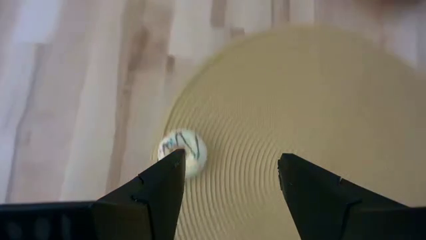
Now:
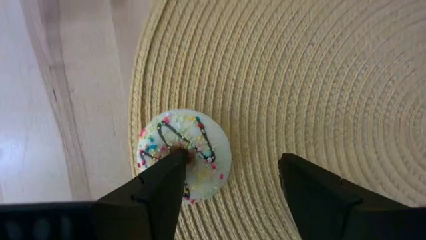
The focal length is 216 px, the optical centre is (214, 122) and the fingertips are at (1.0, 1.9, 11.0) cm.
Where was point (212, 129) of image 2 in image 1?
[201, 142]
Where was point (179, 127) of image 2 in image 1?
[186, 137]
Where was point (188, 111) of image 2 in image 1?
[191, 131]
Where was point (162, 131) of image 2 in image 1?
[177, 137]
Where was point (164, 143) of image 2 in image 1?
[177, 144]
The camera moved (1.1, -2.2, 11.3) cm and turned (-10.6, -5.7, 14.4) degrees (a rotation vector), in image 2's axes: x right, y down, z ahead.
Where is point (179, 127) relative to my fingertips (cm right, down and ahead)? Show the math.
In image 1: (186, 137)
Lens distortion: small
With the camera's turn undone = (186, 137) rotated by (10.6, 5.7, -14.4) degrees = (207, 101)
Disparity in x = 207 - 179 = 28 px
Pixels from centre = 207 - 214 = -7 px
Depth = (focal length * move right - pixels from centre * move ahead) / disparity = (216 * 1.1 - (-7) * 11.3) / 28 = (237.6 - (-79.1)) / 28 = 316.7 / 28 = 11.3 cm
Right of the camera = (x - centre x) * depth / focal length = (179 - 214) * 11.3 / 216 = -1.8 cm
Down from the camera = (y - centre y) * depth / focal length = (127 - 122) * 11.3 / 216 = 0.3 cm
From the fingertips = (right, down, depth) - fingertips = (-1.8, 0.3, 11.3) - (1.0, 1.9, 11.0) = (-2.8, -1.6, 0.3) cm
Is that point where the fingertips would close? maybe
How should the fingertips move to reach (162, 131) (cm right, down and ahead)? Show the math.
In image 1: (177, 137)
Lens distortion: small
With the camera's turn undone = (177, 137) rotated by (10.6, 5.7, -14.4) degrees = (198, 103)
Disparity in x = 198 - 162 = 36 px
Pixels from centre = 198 - 214 = -16 px
Depth = (focal length * move right - pixels from centre * move ahead) / disparity = (216 * 1.1 - (-16) * 11.3) / 36 = (237.6 - (-180.8)) / 36 = 418.4 / 36 = 11.6 cm
Right of the camera = (x - centre x) * depth / focal length = (162 - 214) * 11.6 / 216 = -2.8 cm
Down from the camera = (y - centre y) * depth / focal length = (131 - 122) * 11.6 / 216 = 0.5 cm
From the fingertips = (right, down, depth) - fingertips = (-2.8, 0.5, 11.6) - (1.0, 1.9, 11.0) = (-3.8, -1.4, 0.6) cm
Is that point where the fingertips would close? maybe
